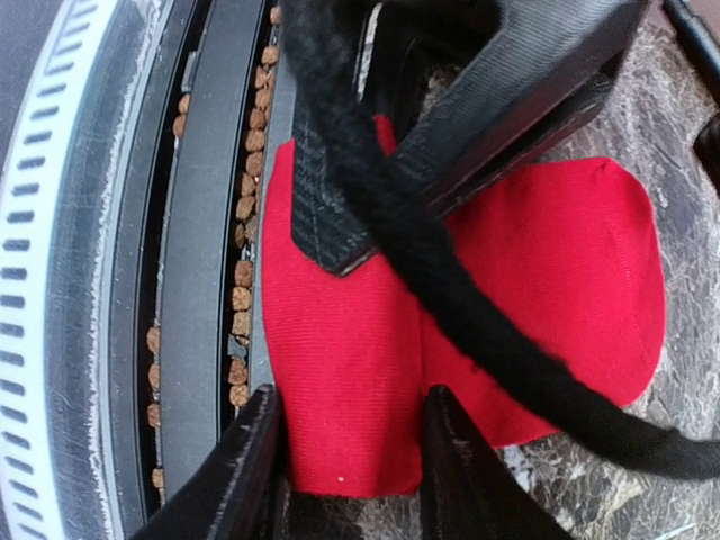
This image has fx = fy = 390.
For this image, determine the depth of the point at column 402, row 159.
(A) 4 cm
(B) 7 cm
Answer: (B)
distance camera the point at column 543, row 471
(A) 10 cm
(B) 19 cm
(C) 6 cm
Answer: (A)
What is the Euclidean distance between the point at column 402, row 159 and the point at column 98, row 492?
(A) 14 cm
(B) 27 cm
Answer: (A)
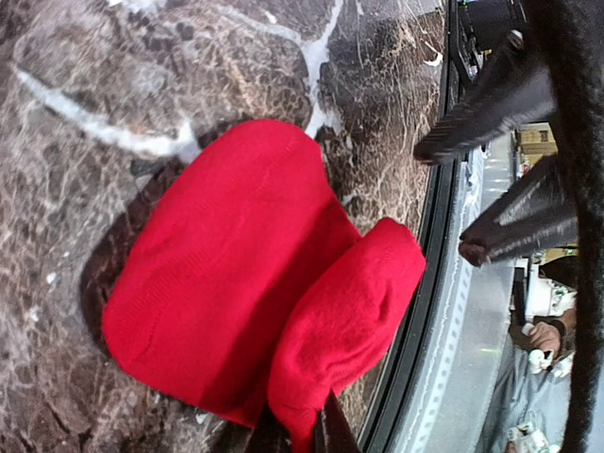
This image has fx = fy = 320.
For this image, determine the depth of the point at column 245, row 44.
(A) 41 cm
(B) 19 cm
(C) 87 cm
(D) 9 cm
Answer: (D)
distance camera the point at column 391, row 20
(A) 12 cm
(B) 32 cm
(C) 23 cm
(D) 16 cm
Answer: (D)
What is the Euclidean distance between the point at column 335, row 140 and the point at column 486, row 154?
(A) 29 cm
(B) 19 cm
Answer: (A)
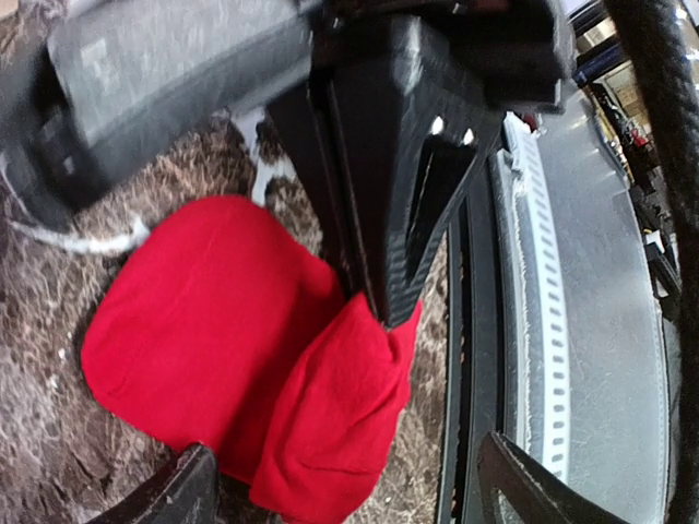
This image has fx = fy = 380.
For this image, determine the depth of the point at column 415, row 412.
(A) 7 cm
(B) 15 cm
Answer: (B)
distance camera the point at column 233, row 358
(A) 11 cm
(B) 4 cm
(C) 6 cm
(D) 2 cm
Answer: (A)
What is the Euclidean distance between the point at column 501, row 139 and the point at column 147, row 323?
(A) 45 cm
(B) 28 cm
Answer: (B)
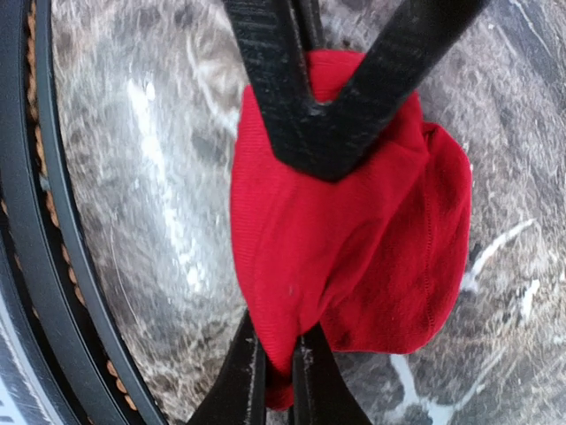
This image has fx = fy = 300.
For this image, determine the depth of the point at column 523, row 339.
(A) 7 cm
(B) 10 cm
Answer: (B)
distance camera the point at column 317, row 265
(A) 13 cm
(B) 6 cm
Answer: (B)
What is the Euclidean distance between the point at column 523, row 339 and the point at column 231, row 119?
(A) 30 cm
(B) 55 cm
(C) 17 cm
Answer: (C)
